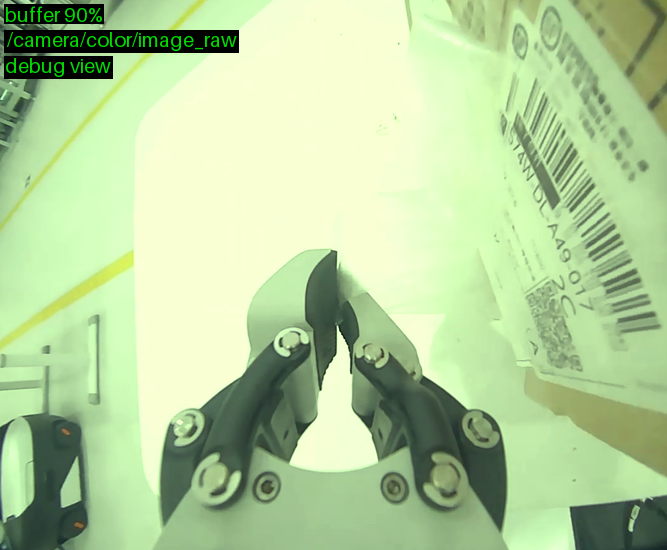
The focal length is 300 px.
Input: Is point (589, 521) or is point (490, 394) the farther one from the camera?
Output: Point (589, 521) is farther.
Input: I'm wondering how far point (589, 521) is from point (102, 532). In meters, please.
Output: ~1.94 meters
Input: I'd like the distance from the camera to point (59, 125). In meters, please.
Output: Estimated at 2.52 meters.
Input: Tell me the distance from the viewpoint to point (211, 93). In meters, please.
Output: I'd say 0.42 meters.
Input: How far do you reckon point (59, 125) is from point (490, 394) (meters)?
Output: The distance is about 3.73 meters.
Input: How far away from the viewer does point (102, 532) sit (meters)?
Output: 1.31 meters or so.
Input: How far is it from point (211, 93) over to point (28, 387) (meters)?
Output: 2.43 meters
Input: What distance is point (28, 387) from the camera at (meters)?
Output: Around 1.78 meters.
